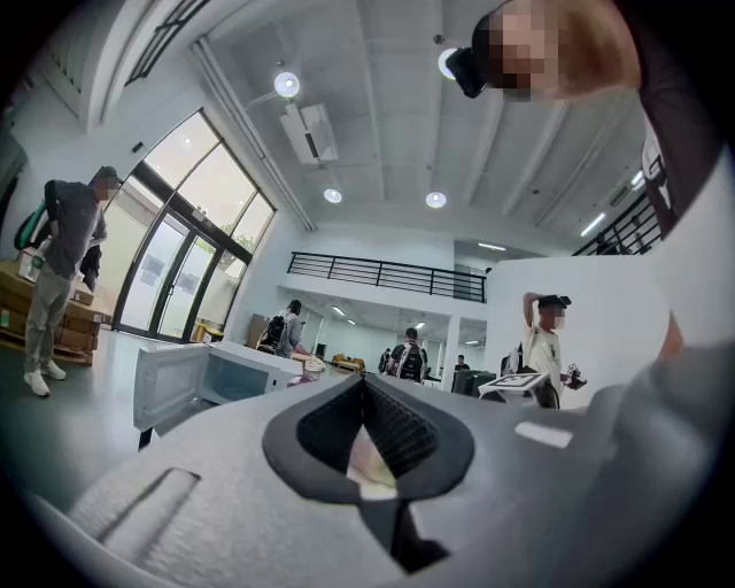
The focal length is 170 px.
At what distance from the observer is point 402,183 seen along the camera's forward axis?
454.5cm

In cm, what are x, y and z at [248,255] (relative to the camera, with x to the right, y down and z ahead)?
(-315.7, -100.7, 408.7)

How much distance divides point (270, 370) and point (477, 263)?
5883 mm

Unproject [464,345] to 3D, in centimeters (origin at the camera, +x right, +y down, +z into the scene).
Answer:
(345.4, 184.0, 550.2)

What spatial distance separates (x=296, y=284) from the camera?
5.008 meters

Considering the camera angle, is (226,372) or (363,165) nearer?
(226,372)

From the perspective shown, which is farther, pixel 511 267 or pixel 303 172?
pixel 303 172

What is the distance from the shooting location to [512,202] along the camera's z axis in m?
3.947

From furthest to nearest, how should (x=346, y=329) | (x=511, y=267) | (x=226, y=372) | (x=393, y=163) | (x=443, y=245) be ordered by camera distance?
(x=346, y=329) → (x=443, y=245) → (x=393, y=163) → (x=511, y=267) → (x=226, y=372)

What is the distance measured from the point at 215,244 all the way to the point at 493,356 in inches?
268.11

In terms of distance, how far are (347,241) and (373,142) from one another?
288.0 cm

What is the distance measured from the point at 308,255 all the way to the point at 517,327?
5826 mm

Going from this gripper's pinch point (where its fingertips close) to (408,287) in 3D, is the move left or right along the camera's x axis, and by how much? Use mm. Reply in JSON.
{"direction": "right", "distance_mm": 1120}

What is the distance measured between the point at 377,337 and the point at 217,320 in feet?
16.570

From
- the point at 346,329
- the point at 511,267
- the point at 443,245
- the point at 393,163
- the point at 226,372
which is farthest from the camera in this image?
the point at 346,329

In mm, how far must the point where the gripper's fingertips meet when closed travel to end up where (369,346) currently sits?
6437

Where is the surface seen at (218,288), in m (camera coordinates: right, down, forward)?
(-3.553, -0.100, 3.443)

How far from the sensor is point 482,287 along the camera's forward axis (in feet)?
14.425

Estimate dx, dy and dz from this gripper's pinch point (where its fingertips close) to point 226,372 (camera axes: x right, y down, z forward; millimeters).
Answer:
(-620, 297, 491)

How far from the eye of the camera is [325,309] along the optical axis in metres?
6.312

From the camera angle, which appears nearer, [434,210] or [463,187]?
[463,187]

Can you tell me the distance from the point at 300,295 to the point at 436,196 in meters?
5.072

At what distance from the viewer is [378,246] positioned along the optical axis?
5.089 meters

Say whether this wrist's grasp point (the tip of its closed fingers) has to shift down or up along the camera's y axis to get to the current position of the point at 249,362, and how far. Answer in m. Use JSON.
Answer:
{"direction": "down", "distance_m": 0.241}

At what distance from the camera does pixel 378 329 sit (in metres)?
6.423

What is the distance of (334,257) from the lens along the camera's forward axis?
202.39 inches

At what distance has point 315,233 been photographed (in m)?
5.637
